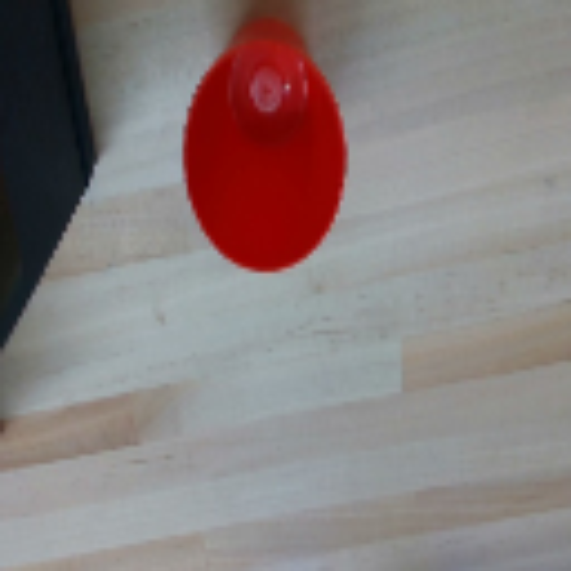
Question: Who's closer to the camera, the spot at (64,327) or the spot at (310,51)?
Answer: the spot at (310,51)

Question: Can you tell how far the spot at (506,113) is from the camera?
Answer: 32.9 cm

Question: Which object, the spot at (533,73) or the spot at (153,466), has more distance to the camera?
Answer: the spot at (153,466)

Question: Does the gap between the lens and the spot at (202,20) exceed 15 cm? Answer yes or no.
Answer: yes

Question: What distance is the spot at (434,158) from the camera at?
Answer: 33.9 cm

